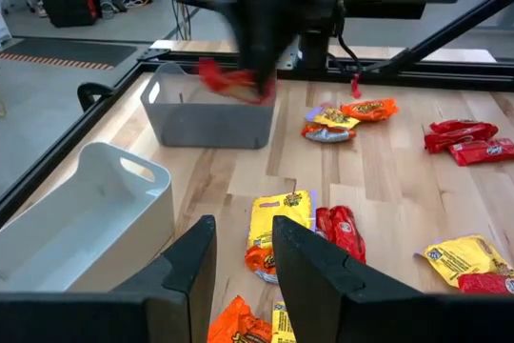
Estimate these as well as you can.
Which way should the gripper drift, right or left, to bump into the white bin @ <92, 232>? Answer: Left
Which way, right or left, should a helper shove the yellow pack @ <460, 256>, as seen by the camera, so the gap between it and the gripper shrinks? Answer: Left
